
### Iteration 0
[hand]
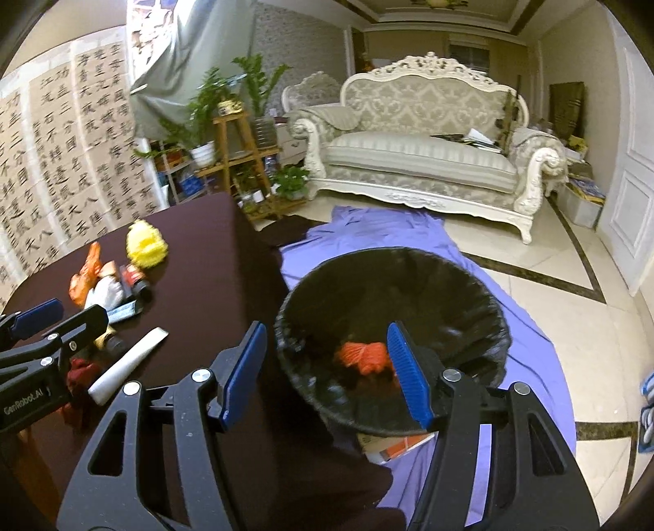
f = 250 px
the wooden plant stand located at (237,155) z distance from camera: 1.34m.

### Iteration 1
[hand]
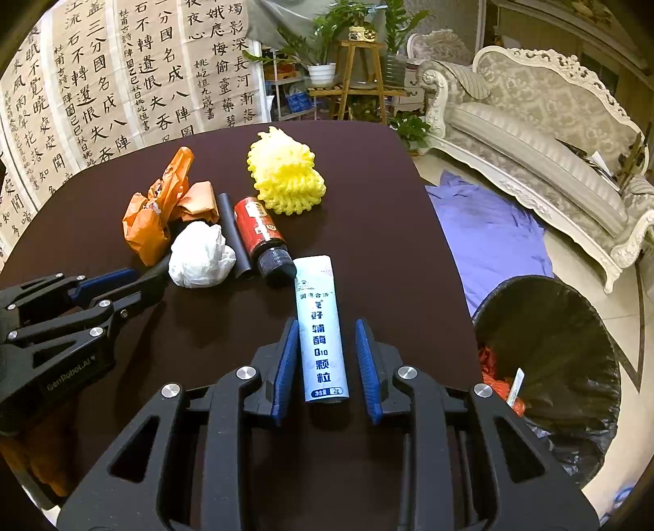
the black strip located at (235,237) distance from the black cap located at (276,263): 0.05m.
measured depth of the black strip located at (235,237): 0.16m.

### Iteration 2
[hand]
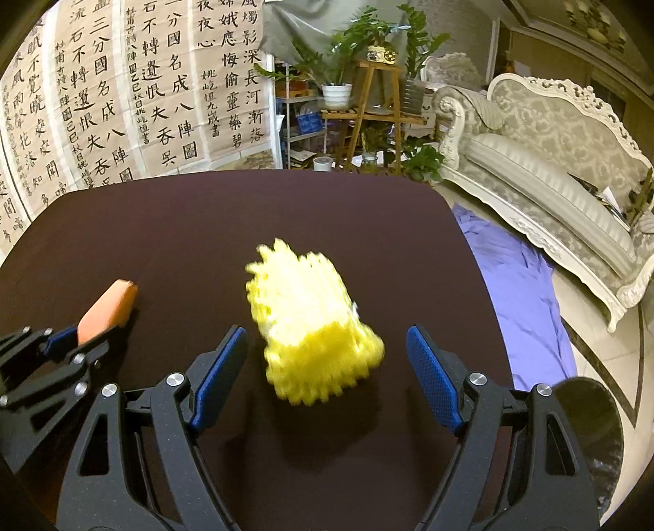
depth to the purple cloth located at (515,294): 0.91m.
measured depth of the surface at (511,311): 0.85m.
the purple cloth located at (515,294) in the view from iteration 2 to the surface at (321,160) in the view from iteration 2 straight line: 1.23m.
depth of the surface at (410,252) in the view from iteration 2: 0.20m.
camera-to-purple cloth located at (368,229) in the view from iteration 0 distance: 1.46m.
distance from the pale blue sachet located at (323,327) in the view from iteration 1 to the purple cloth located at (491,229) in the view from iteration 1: 1.26m.
